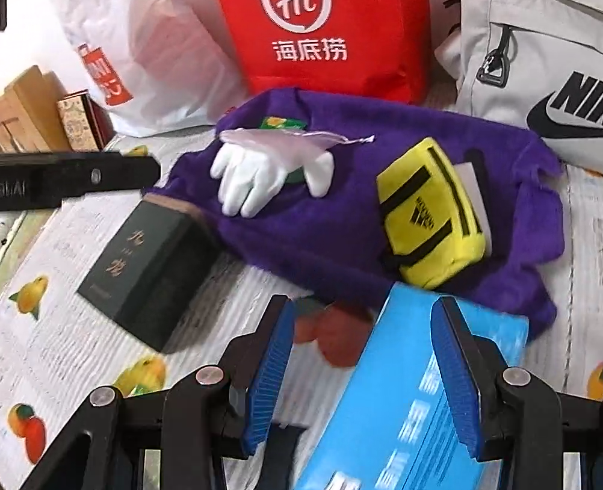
1. Not the pixel distance, the real one: how far is pixel (306, 381) from the dark green box located at (150, 265)?
14.7 centimeters.
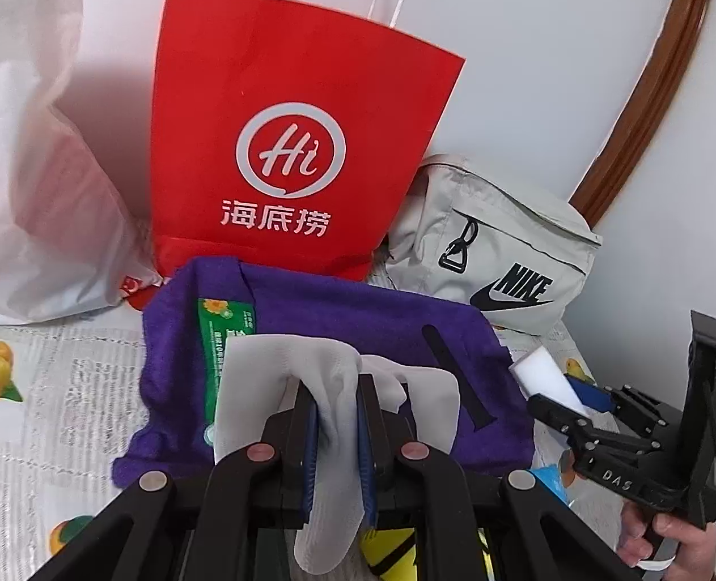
2. Not the pixel distance, the real one: how far is the red paper bag located at (294, 141) from the sponge located at (547, 376)?
25.7 centimeters.
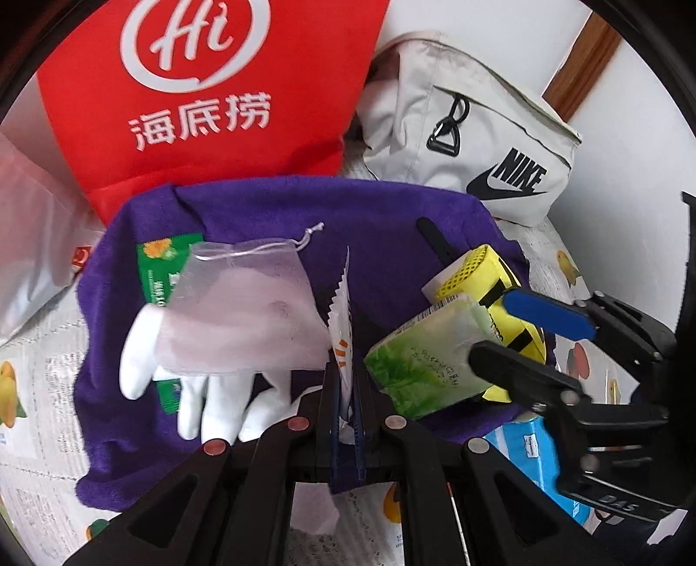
3. Not the pixel distance, the real one: how far is the green sachet located at (157, 269) from the thin white packet located at (342, 314)?
14.4 centimeters.
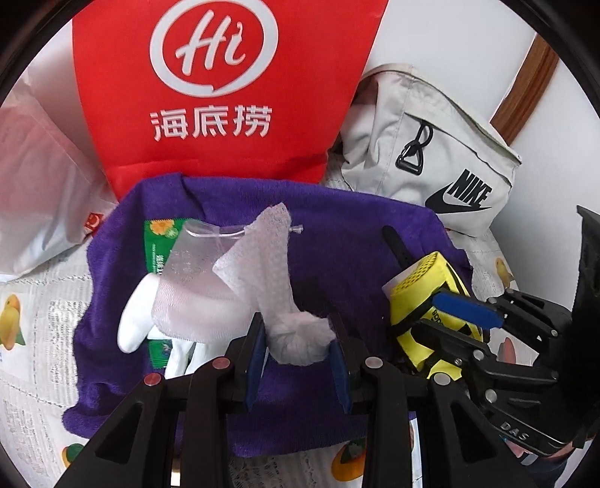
4. Not the pixel distance, the real one: how far is the green packet located at (159, 240) from the red paper bag located at (221, 90)?
12.8 centimeters.
